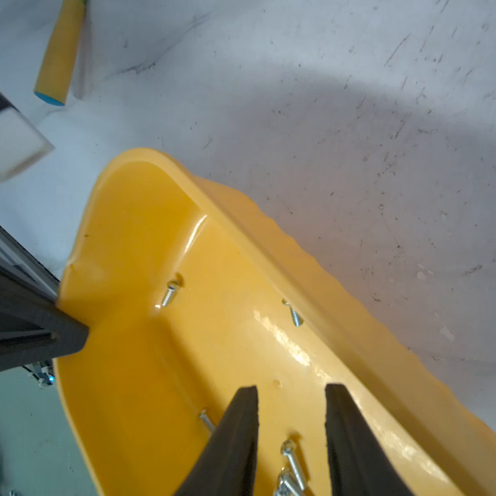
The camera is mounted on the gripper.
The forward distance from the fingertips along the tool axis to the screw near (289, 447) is 54 millimetres.
